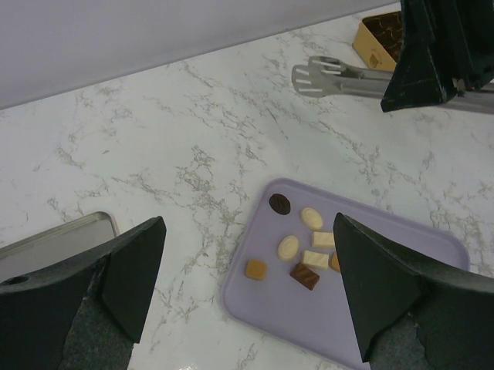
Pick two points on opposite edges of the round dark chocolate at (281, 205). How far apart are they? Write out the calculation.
Actual size ≈ 3.6 cm
Opposite edges: (272, 196), (289, 213)
Apparent size = sqrt((289 - 272)^2 + (213 - 196)^2) = 24 px
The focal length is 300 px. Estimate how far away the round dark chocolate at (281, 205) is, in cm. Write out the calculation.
Depth = focal length * actual size / apparent size = 300 * 3.6 / 24 = 45.0 cm
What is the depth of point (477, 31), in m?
0.233
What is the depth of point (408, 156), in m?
0.516
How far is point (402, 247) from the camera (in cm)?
10.0
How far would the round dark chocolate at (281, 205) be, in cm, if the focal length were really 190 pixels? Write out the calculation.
Depth = focal length * actual size / apparent size = 190 * 3.6 / 24 = 28.5 cm
